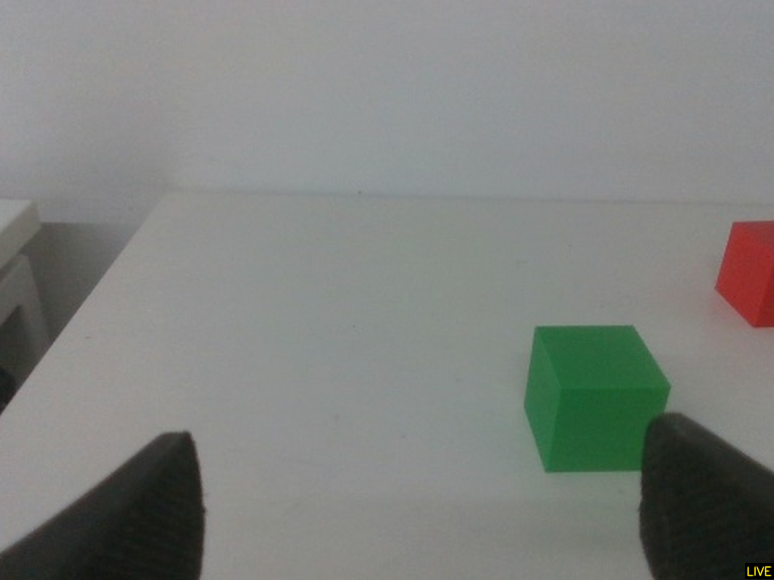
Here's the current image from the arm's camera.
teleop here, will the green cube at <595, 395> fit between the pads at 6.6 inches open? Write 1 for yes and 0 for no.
1
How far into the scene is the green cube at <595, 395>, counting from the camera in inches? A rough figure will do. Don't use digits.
Thirteen inches.
